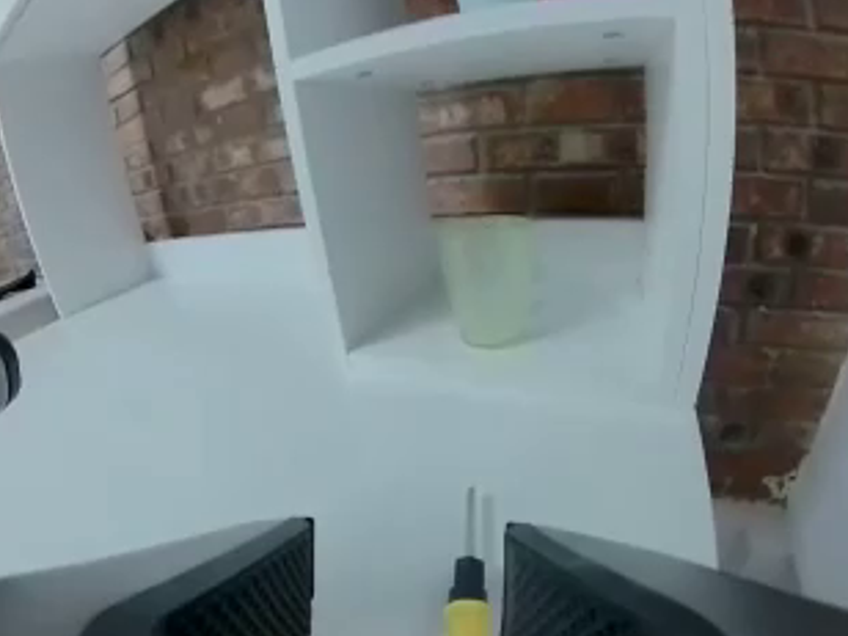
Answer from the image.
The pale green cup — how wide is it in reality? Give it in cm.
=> 7.4 cm
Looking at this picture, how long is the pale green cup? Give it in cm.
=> 10.7 cm
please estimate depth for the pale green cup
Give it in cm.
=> 32.3 cm
